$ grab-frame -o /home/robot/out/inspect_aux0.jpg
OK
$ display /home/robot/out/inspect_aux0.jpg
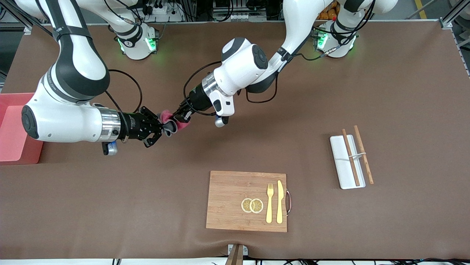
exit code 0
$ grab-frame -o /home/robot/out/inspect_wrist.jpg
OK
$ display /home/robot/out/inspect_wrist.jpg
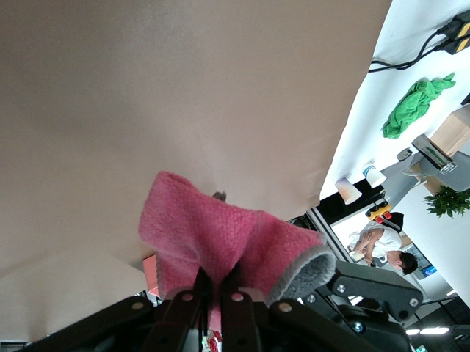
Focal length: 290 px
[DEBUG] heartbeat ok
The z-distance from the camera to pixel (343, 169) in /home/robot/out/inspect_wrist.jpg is 1.052 m.
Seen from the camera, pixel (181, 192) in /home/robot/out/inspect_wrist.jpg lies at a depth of 0.144 m.
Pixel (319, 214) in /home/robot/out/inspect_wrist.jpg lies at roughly 1.193 m from the camera.
